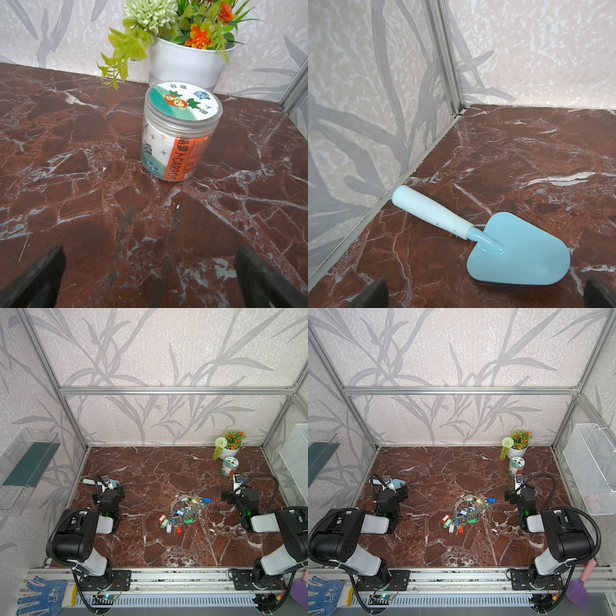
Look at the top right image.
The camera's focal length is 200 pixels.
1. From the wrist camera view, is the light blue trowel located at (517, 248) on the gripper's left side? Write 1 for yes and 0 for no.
0
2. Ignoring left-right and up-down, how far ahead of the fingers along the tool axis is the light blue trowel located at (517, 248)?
It's 8.1cm.
